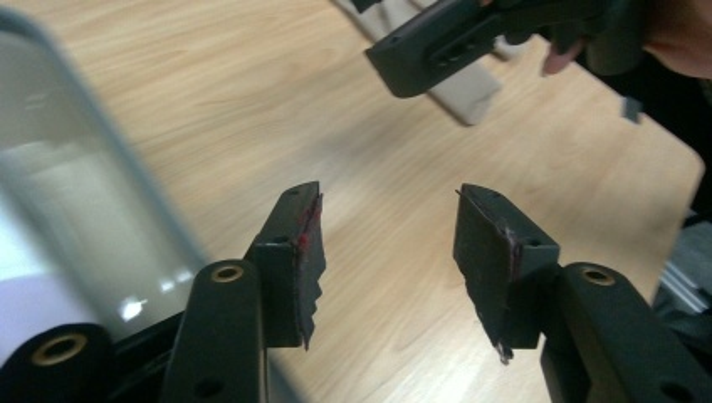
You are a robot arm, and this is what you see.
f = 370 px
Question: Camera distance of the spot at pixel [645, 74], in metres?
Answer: ~0.447 m

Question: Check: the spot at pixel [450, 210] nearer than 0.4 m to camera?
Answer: yes

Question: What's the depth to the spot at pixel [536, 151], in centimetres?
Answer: ~34.8 cm

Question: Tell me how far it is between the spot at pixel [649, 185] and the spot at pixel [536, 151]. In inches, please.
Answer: ~4.9 in

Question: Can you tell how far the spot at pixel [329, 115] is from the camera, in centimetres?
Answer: ~30.7 cm

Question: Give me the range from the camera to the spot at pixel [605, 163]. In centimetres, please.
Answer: ~36.4 cm

